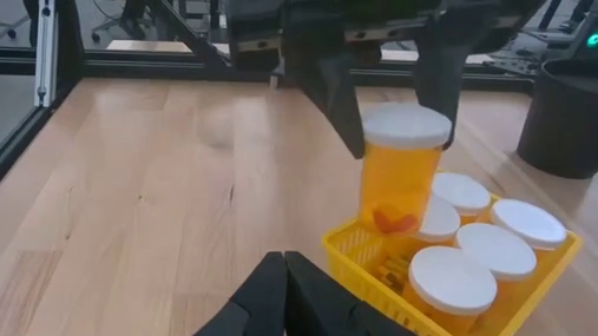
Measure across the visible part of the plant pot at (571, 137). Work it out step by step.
Real size ≈ 13.8 cm
Edge pixels: (562, 175), (594, 62)
Size in pixels = √((594 − 562)² + (175 − 62)²) = 117 px
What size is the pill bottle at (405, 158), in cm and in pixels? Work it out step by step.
Real size ≈ 7.9 cm
Edge pixels: (401, 233), (408, 104)
Size in pixels = √((408 − 401)² + (233 − 104)²) = 129 px
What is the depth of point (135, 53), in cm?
61.7
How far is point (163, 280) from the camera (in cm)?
29.7
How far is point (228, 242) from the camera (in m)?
0.33
